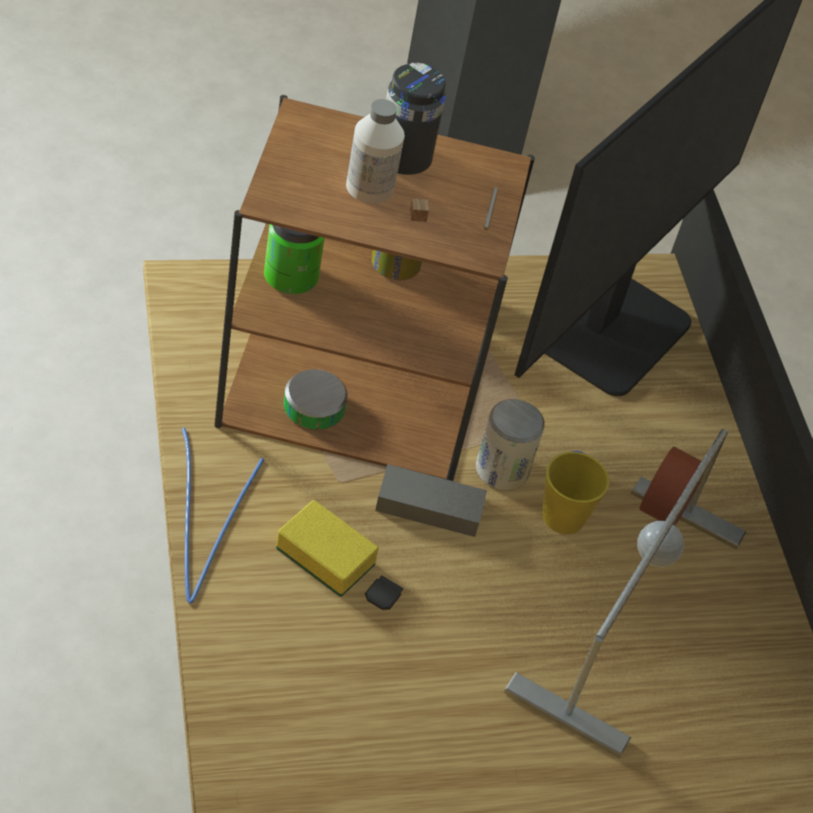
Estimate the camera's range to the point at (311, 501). 2.20 m
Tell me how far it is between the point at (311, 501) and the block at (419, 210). 0.42 m
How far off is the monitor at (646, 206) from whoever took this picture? 2.29 m
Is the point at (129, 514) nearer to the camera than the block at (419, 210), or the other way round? The block at (419, 210)
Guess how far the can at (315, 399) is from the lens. 2.31 m
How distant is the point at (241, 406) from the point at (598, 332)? 0.55 m
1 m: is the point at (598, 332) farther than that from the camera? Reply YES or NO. YES
